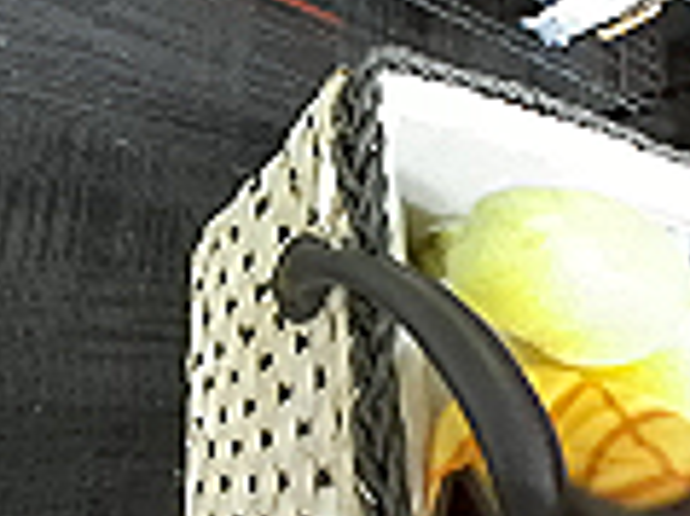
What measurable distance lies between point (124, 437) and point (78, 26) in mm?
452

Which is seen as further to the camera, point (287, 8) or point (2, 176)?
point (287, 8)

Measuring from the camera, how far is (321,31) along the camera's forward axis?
0.759 metres

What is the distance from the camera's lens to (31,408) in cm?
53.8

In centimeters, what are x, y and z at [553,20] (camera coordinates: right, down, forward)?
(25.5, -29.1, 61.8)

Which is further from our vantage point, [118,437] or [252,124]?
[252,124]

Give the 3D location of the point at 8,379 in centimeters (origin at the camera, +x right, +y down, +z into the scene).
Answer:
(-32.5, 11.9, 53.2)

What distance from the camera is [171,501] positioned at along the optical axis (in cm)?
58.3

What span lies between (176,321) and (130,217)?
0.127 metres

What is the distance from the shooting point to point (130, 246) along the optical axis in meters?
0.600

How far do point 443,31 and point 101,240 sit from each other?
25.06 inches

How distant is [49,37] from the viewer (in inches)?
23.19

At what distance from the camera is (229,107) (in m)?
0.676

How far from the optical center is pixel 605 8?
1.947 feet

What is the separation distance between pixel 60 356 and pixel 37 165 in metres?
0.199

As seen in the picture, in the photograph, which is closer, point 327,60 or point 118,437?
point 118,437

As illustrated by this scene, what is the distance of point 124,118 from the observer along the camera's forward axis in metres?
0.615

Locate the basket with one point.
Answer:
[281, 408]
